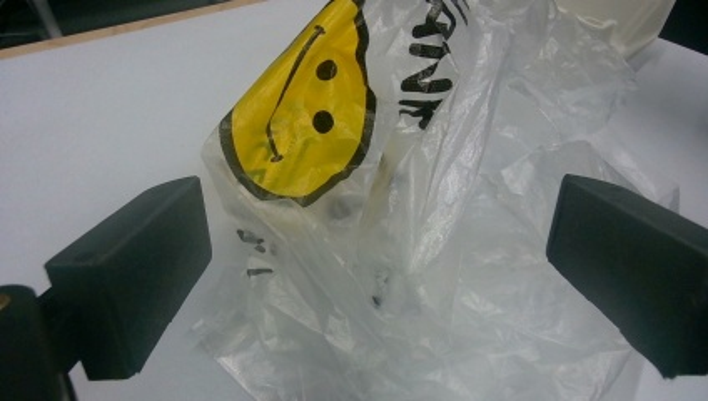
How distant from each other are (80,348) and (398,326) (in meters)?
0.113

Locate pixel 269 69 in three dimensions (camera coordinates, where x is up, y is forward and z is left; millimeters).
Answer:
(67, 186, 43)

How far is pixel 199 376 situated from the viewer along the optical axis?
156mm

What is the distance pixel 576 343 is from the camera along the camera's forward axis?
0.607 ft

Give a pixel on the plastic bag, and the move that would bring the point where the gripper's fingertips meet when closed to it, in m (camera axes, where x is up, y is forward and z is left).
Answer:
(434, 251), offset (-0.019, 0.039, -0.024)

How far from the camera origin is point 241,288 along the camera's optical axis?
185mm

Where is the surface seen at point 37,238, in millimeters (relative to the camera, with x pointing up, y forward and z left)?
(-19, 185, 163)

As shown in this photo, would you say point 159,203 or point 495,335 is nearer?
point 159,203

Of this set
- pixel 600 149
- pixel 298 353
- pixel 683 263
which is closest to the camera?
pixel 683 263

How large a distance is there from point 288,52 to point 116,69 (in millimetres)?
189

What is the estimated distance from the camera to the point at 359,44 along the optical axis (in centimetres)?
18.5

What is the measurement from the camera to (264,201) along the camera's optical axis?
0.580 feet

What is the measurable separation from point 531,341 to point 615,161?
0.738ft

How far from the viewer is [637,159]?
32.4 cm

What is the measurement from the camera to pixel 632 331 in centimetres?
6.7

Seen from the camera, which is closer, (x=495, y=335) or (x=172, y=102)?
(x=495, y=335)

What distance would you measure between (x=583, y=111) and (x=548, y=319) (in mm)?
176

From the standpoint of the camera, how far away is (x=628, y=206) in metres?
0.070
